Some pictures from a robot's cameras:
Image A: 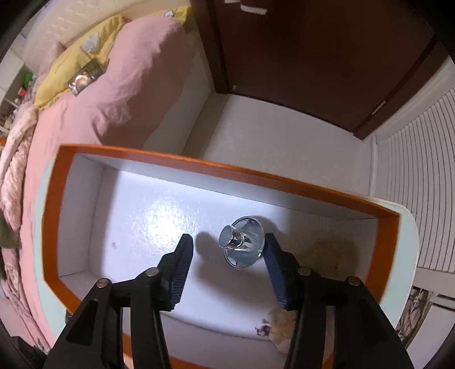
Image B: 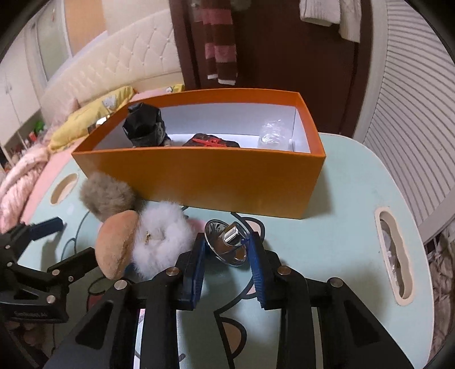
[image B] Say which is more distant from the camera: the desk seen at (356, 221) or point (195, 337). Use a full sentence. Between the desk seen at (356, 221) and point (195, 337), the greater distance from the camera belongs to the desk seen at (356, 221).
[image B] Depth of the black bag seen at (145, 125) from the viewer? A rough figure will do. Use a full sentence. From the lens, the black bag seen at (145, 125) is about 6 inches away.
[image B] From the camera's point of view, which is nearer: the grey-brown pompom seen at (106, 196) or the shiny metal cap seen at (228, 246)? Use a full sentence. Depth-wise, of the grey-brown pompom seen at (106, 196) and the shiny metal cap seen at (228, 246), the nearer is the shiny metal cap.
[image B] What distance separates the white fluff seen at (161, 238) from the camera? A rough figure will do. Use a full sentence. Measured from the camera, the white fluff seen at (161, 238) is 5 inches away.
